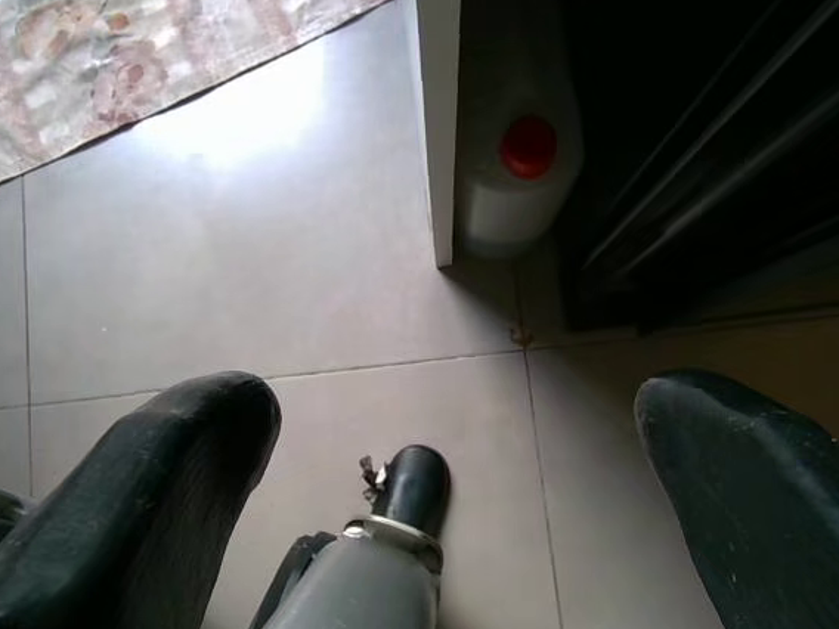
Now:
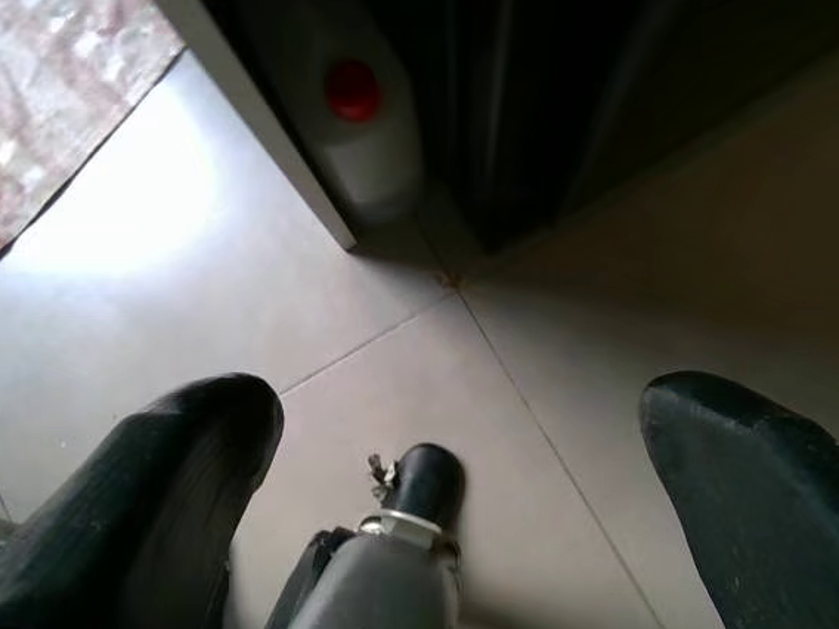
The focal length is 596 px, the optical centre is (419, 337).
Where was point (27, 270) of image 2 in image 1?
[137, 154]
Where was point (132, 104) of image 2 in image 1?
[299, 42]
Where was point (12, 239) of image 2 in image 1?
[136, 120]
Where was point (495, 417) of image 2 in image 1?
[508, 481]
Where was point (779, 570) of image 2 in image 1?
on the gripper
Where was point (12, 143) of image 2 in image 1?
[173, 31]
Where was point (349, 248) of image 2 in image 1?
[442, 266]
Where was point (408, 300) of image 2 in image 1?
[475, 338]
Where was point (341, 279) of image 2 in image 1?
[422, 291]
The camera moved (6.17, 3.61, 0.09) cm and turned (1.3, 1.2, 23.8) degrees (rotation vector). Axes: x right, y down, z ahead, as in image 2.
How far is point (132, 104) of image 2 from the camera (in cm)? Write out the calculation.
Same point in image 1: (299, 42)
Lens distortion: small
Corrected for the turn = (299, 42) rotated by (-1.3, -1.2, -23.8) degrees = (182, 132)
Disparity in x = 182 - 132 = 50 px
Pixels from centre = 182 - 419 = -237 px
Depth = (focal length · move right - pixels from centre · move ahead) / disparity = (596 · 6.17 - (-237) · 0.09) / 50 = (3677.32 - (-21.33)) / 50 = 3698.65 / 50 = 74.0 cm
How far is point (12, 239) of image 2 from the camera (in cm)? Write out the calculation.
Same point in image 1: (136, 120)
Lens distortion: small
Corrected for the turn = (136, 120) rotated by (-1.3, -1.2, -23.8) degrees = (61, 268)
Disparity in x = 61 - 12 = 49 px
Pixels from centre = 61 - 419 = -358 px
Depth = (focal length · move right - pixels from centre · move ahead) / disparity = (596 · 6.17 - (-358) · 0.09) / 49 = (3677.32 - (-32.22)) / 49 = 3709.54 / 49 = 75.7 cm
